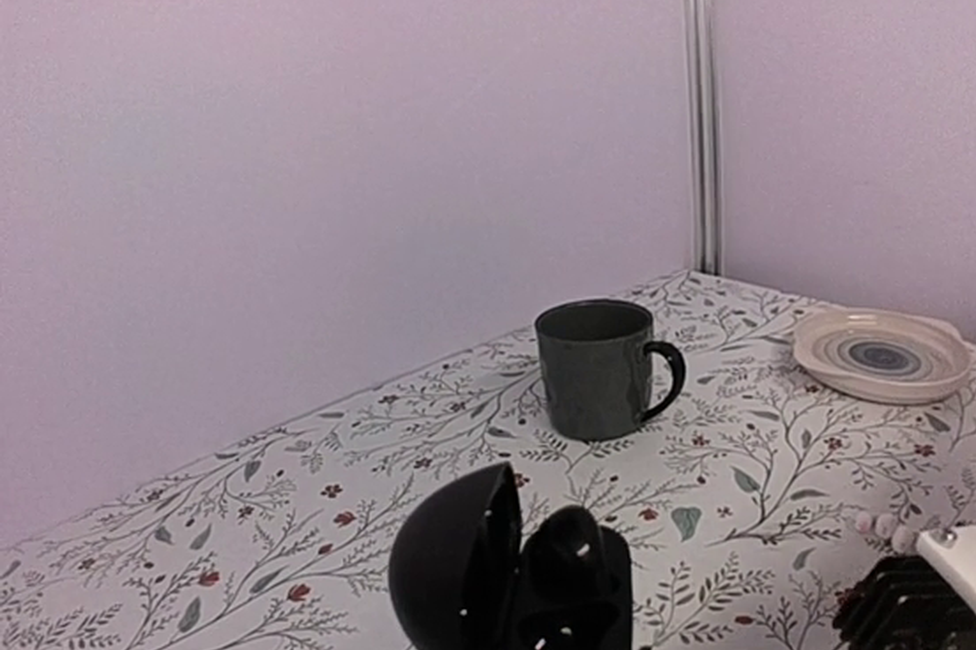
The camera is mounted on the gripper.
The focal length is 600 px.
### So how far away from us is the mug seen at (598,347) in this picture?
Around 417 mm.

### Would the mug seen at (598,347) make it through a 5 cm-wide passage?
No.

